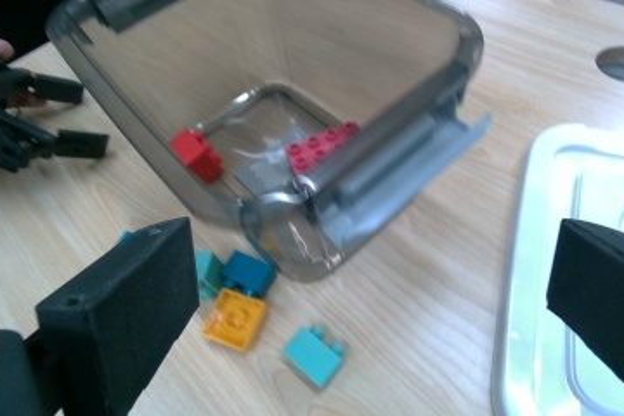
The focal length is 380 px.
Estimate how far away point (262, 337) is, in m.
0.241
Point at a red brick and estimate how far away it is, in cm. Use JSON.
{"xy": [198, 155], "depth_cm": 28.6}
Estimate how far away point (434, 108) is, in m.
0.172
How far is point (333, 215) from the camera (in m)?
0.164
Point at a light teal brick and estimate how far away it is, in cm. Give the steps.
Pixel: (316, 356)
Opposite edges: (293, 335), (335, 371)
Size in pixels = √((335 - 293)² + (371 - 335)²) = 55 px
Real size ≈ 3.2 cm
Depth = focal length · real size / size in pixels = 380 · 3.2 / 55 = 22.1 cm
